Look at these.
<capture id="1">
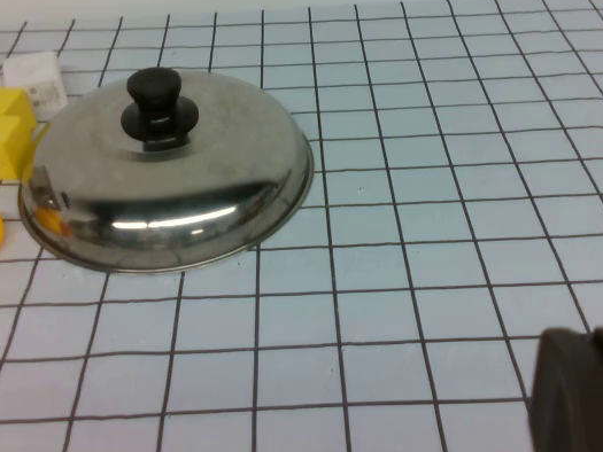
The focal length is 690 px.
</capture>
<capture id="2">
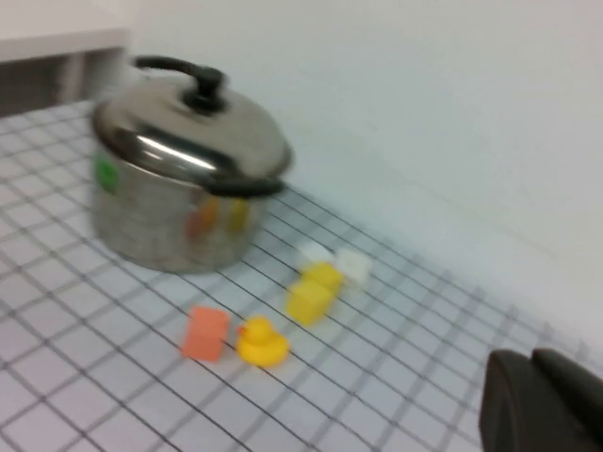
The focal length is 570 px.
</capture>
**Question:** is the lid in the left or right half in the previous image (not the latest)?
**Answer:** Left

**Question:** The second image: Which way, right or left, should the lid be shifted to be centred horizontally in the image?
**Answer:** Right

